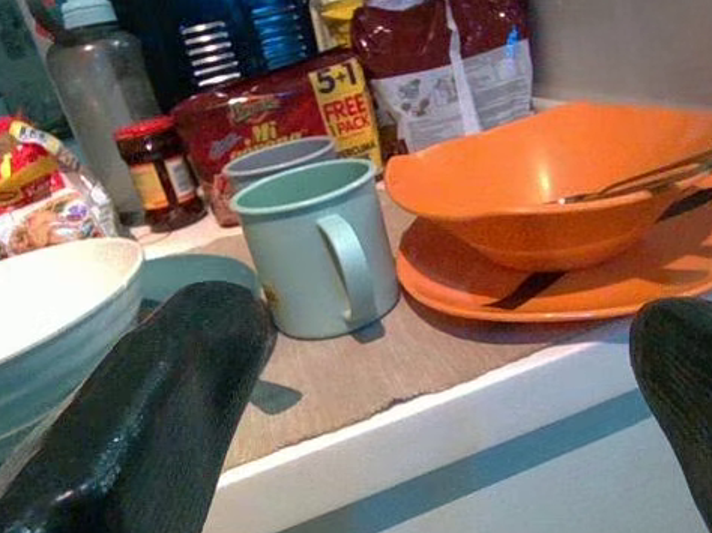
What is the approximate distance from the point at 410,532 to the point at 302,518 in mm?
71

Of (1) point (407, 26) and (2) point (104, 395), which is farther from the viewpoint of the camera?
(1) point (407, 26)

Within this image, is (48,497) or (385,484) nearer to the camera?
(48,497)

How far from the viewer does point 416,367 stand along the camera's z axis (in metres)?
0.290

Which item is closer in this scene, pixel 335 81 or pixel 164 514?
pixel 164 514

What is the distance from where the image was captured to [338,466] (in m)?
0.259

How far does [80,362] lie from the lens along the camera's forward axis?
10.64 inches

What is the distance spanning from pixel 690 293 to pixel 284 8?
609 millimetres

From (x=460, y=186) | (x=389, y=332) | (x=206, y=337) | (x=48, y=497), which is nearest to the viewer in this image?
(x=48, y=497)

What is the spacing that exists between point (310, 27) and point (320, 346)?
1.712ft

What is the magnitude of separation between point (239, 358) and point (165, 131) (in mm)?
547

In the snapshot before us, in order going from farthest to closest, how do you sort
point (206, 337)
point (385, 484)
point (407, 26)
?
point (407, 26) > point (385, 484) > point (206, 337)

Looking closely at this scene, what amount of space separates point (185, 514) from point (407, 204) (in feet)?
0.854

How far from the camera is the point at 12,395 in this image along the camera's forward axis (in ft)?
0.822

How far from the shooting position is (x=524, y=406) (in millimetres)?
274

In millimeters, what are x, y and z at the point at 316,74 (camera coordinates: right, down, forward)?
(-36, -176, 560)

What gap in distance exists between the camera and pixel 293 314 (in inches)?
13.08

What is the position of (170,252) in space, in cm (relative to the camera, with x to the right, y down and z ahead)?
(-16.3, -1.2, 55.3)

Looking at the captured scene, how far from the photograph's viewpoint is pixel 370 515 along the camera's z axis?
0.963 ft

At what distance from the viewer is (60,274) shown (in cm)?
35.8

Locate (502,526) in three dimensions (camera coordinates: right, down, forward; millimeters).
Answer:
(78, 138, 321)

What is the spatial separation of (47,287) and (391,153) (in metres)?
0.352

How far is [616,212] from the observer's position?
0.262 metres
